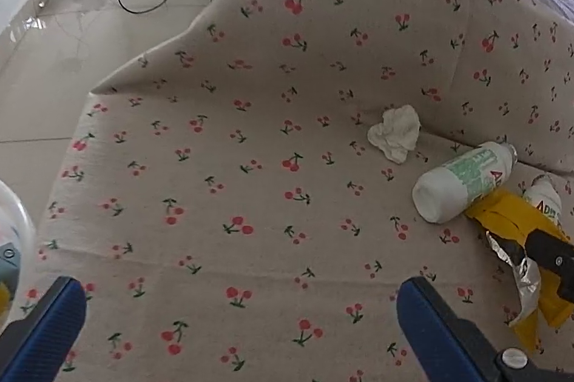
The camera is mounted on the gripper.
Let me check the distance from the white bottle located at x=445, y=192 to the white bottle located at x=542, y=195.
Roughly 115 mm.
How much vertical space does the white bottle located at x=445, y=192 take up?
Roughly 37 mm.
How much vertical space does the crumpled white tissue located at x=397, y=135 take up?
Roughly 32 mm.
